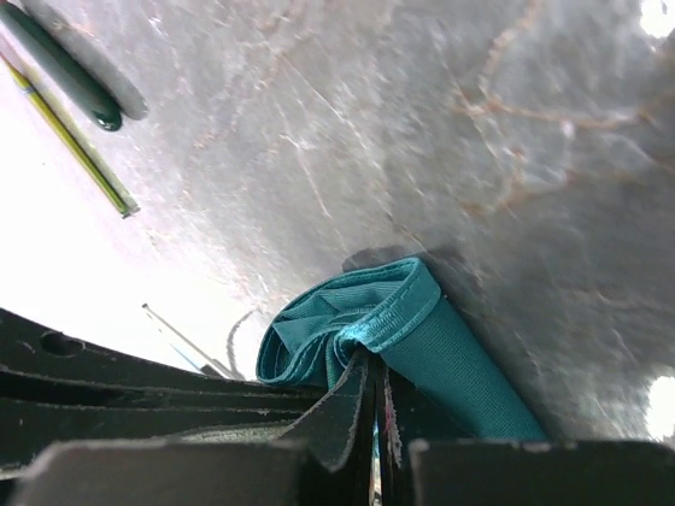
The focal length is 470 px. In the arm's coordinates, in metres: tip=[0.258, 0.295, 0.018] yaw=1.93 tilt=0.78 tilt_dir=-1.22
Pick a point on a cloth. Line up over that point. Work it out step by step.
Cloth: at (389, 310)
Spot straight below the gripper: (394, 341)
Error right in the image ≈ 0.014 m
Error up in the image ≈ 0.042 m
Image right, in the arm's axes = (cos(yaw), sin(yaw)) = (cos(1.93), sin(1.93)) = (-0.352, 0.936)
Image up, in the arm's axes = (-sin(yaw), cos(yaw)) = (-0.936, -0.352)
Move = error right × image right + error up × image up = 0.014 × (-0.352, 0.936) + 0.042 × (-0.936, -0.352) = (-0.044, -0.002) m
Goal = tip + move = (0.258, 0.295) + (-0.044, -0.002) = (0.214, 0.293) m
Distance to move = √((-0.044)² + (-0.002)²) = 0.044 m
Already lined up (within 0.02 m)? 0.044 ≥ 0.02, so no
